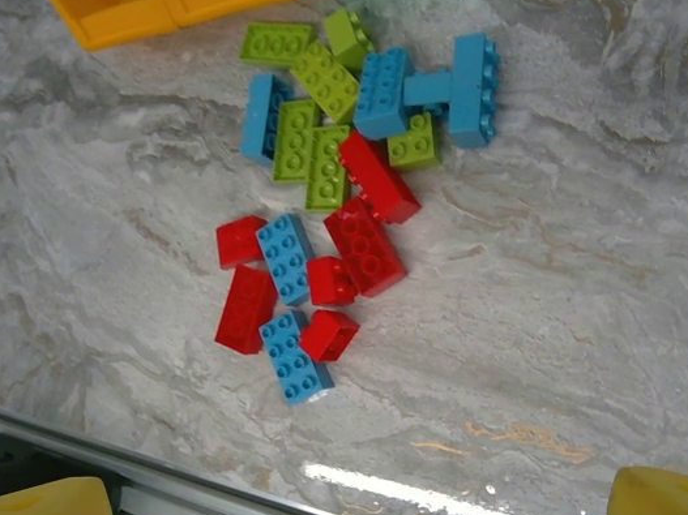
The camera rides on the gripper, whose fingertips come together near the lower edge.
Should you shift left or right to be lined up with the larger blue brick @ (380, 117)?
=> right
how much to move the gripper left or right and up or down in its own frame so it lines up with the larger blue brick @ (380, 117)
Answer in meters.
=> right: 0.017 m; up: 0.041 m
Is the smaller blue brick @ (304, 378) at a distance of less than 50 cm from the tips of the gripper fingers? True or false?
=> true
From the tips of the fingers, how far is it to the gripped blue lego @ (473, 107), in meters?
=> 0.280 m
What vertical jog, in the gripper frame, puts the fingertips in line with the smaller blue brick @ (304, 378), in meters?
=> down: 0.130 m
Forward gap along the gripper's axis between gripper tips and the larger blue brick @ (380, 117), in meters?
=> 0.283 m
